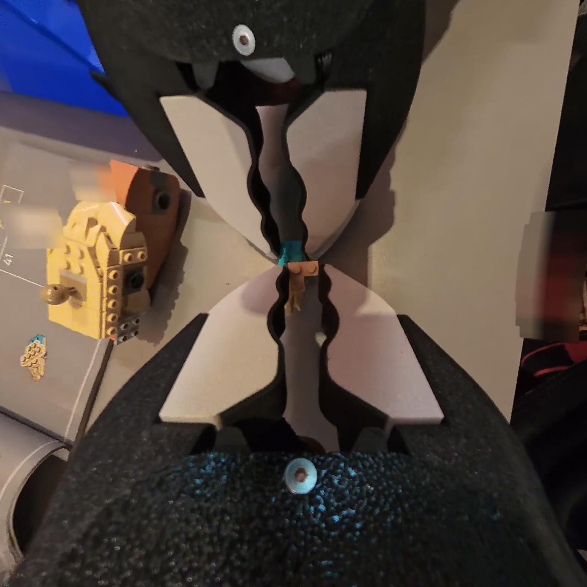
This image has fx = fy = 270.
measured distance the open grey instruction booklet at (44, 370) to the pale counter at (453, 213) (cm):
29
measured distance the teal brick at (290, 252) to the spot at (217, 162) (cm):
7
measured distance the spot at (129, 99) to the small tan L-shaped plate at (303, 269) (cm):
9
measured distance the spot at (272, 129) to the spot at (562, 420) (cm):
29
